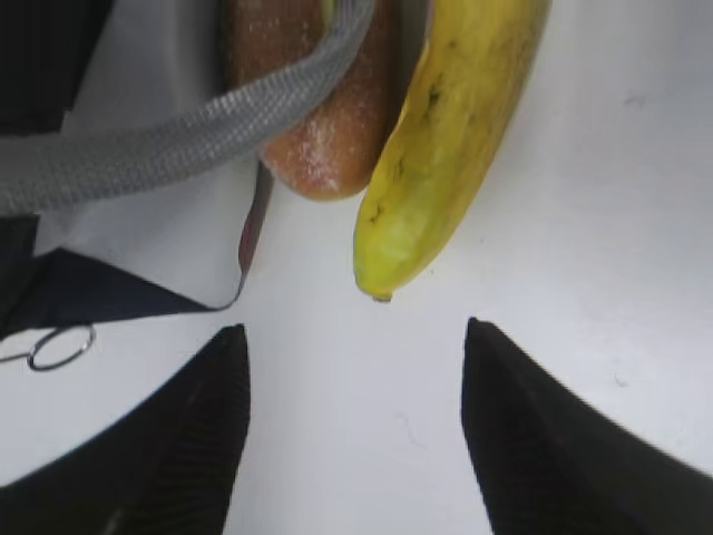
Does the camera see the point at column 427, row 428 from a shorter distance than the banana @ column 446, row 146?
Answer: no
Estimate how far from the lens the point at column 548, row 402 is. Give it in cm. Round it.
Answer: The camera is 8 cm from the point at column 548, row 402.
Guess how far the bread @ column 318, row 124 is from the lens. Give it in cm. Round it.
Answer: I'd say 20 cm.
What depth does the camera see the point at column 393, row 194 at (cm)? Round it.
Answer: Estimated at 20 cm.
Camera-to-point at column 638, row 22 range (cm)? Round it.
Answer: It's 19 cm away.
If you measured from the camera, how much farther would the point at column 449, row 224 be than the point at column 196, row 427 (cm)? Round it.
Answer: I'd say 12 cm.
